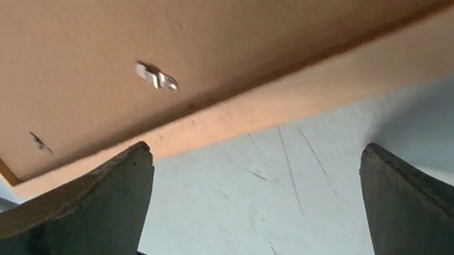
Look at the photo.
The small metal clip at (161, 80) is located 2.5 inches from the end effector's fingertips.
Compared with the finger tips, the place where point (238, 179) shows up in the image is lower.
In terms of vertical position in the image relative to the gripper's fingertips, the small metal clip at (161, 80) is further up.
